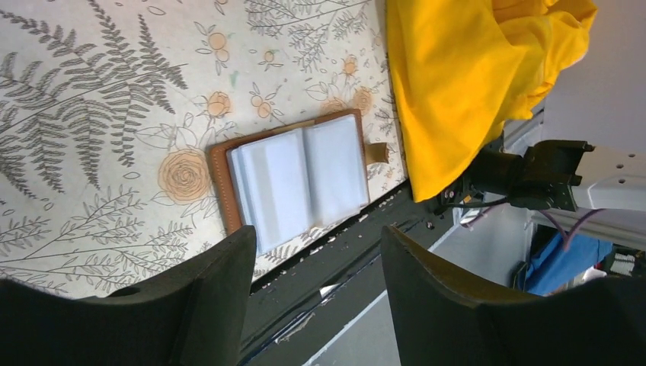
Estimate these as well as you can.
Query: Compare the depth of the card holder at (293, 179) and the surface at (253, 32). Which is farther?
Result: The card holder at (293, 179)
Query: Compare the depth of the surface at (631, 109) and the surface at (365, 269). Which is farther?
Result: The surface at (631, 109)
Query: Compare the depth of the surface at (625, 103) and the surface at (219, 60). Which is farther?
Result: The surface at (625, 103)
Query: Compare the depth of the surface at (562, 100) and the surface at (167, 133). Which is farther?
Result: The surface at (562, 100)
